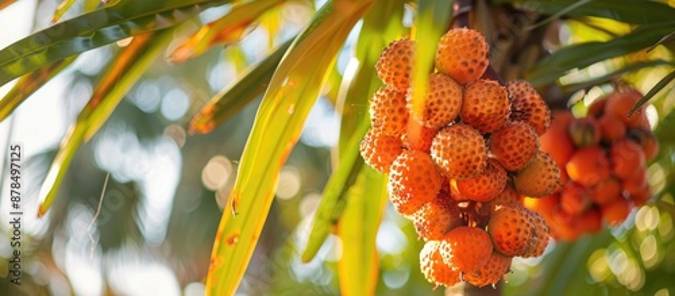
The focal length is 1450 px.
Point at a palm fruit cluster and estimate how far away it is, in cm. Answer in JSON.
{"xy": [463, 158], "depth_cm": 65.2}
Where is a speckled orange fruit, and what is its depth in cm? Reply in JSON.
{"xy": [413, 181], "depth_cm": 66.4}
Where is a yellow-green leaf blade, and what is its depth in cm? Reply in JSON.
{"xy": [103, 106], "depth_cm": 84.5}
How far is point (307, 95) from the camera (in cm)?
80.3
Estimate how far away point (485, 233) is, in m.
0.671
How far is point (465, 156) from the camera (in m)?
0.652
